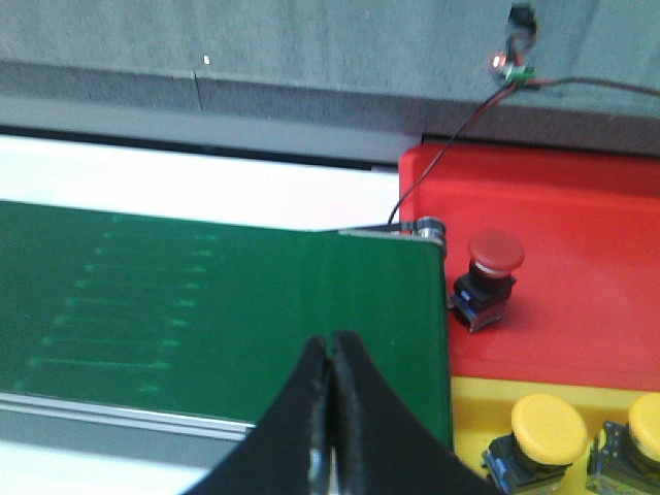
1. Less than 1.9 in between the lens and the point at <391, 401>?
no
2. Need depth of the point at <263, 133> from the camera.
It's 530 mm away.
